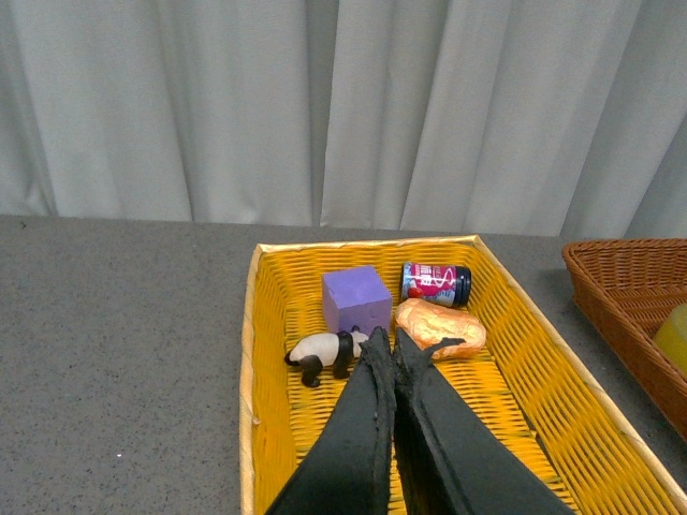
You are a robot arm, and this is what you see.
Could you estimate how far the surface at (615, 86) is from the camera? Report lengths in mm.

595 millimeters

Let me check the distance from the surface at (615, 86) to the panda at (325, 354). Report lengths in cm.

55.6 centimeters

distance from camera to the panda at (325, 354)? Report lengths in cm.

39.5 centimeters

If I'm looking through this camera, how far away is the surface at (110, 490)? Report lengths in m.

0.322 meters

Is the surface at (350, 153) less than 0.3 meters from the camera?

no

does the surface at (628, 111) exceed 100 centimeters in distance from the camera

no

